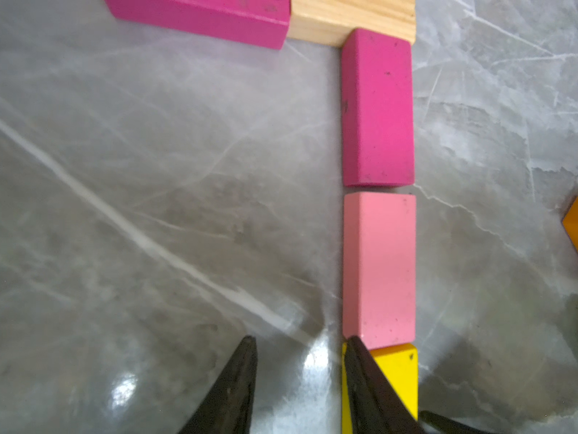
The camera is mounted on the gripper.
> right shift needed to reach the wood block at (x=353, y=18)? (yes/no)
yes
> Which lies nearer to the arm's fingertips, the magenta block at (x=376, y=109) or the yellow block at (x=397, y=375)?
the yellow block
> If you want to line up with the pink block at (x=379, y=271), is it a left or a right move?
right
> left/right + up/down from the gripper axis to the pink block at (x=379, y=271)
right: 0.033 meters; up: 0.022 meters
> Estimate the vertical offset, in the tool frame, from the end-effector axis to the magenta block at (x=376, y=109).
up: 0.079 meters
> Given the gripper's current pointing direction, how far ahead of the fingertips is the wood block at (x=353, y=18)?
0.060 meters
